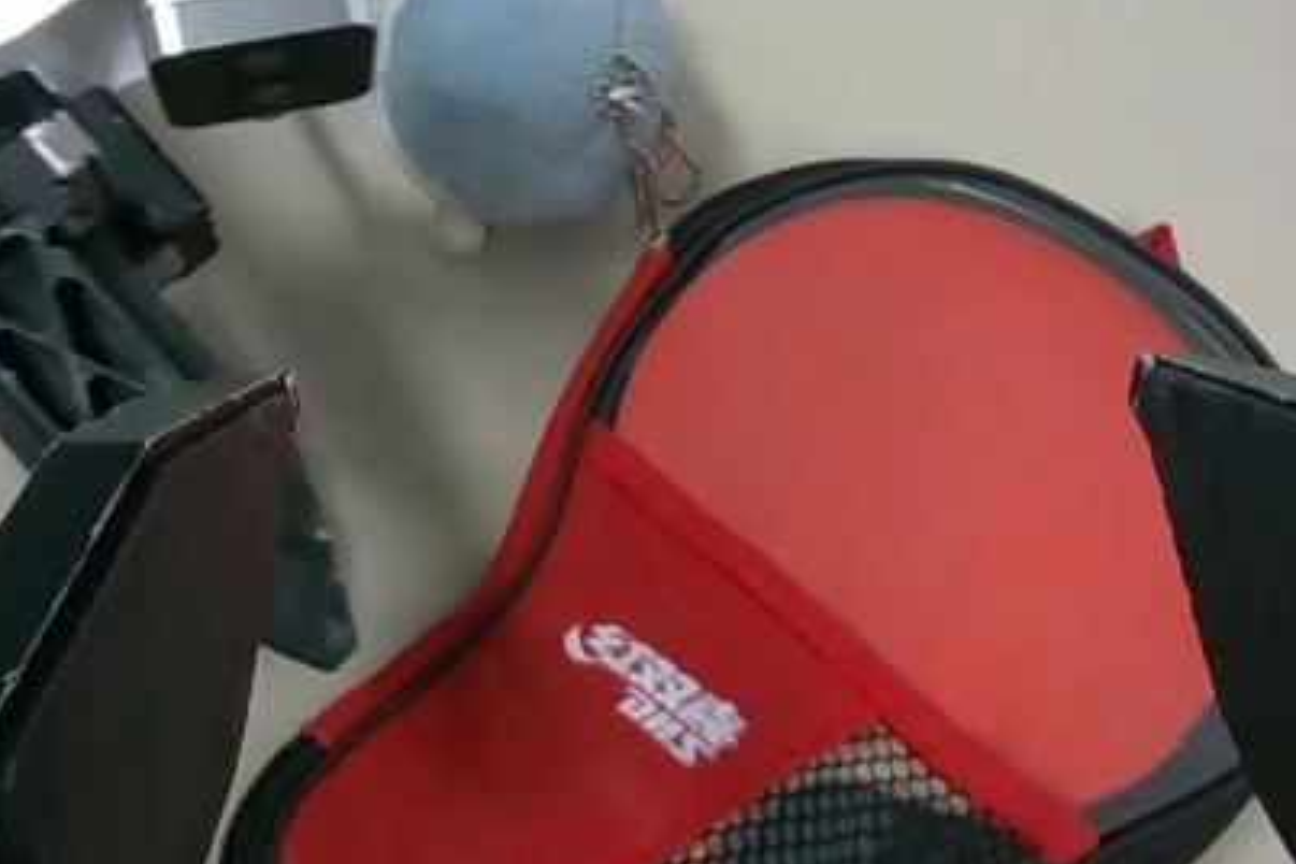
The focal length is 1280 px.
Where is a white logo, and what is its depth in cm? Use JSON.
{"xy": [665, 704], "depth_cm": 23.8}
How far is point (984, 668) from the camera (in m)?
0.263
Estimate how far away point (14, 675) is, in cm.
6.1
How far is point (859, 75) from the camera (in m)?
0.383
